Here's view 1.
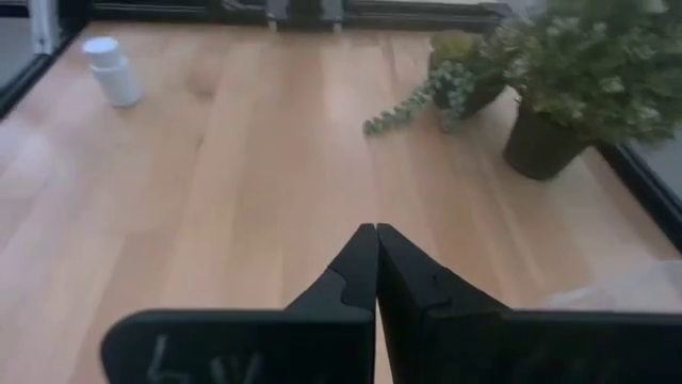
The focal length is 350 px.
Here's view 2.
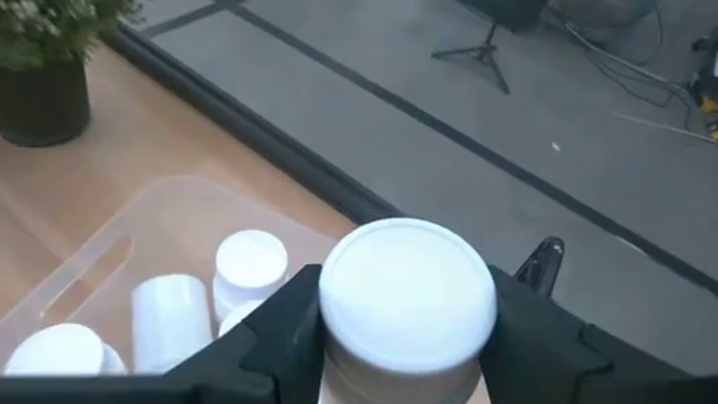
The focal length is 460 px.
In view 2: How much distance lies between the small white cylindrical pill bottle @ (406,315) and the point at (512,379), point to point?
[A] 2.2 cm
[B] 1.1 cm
[A] 2.2 cm

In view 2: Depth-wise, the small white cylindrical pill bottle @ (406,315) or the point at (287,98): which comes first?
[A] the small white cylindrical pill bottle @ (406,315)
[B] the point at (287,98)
[A] the small white cylindrical pill bottle @ (406,315)

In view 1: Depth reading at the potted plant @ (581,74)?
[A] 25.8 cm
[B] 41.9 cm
[A] 25.8 cm

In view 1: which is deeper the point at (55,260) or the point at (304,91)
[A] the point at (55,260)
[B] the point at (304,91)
[B] the point at (304,91)

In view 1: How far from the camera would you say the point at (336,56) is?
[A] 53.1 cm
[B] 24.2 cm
[A] 53.1 cm

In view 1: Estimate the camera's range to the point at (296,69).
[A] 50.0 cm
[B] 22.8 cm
[A] 50.0 cm

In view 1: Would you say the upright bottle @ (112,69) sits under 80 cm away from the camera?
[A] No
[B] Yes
[B] Yes

